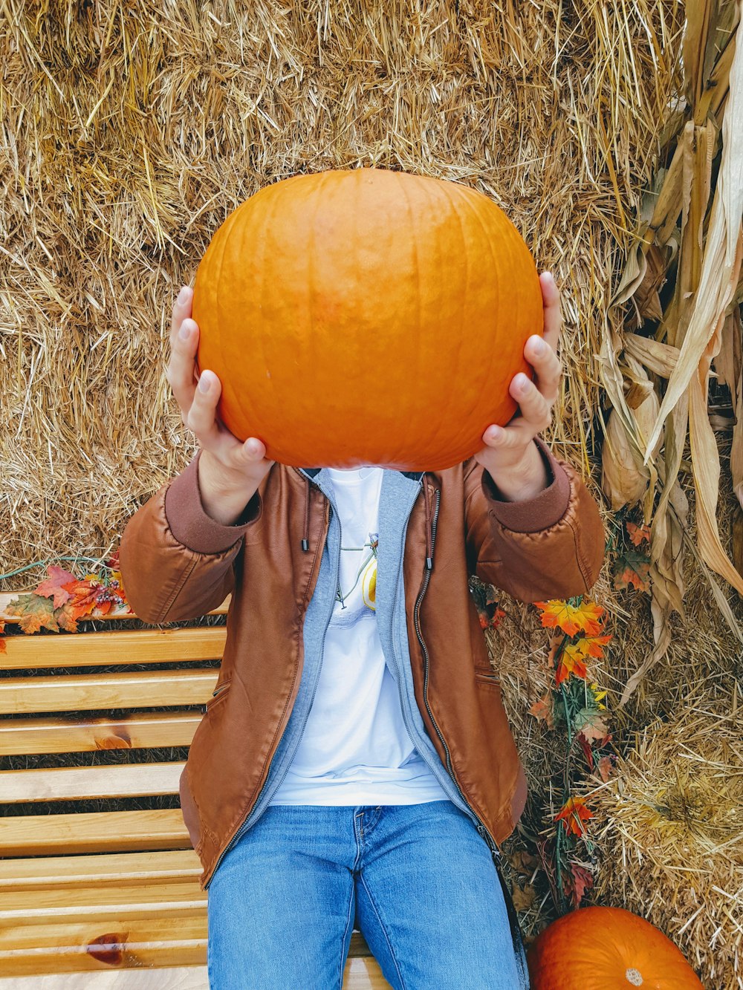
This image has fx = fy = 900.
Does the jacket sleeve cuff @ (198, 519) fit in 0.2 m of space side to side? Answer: yes
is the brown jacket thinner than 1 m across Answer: yes
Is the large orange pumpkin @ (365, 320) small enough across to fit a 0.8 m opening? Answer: yes
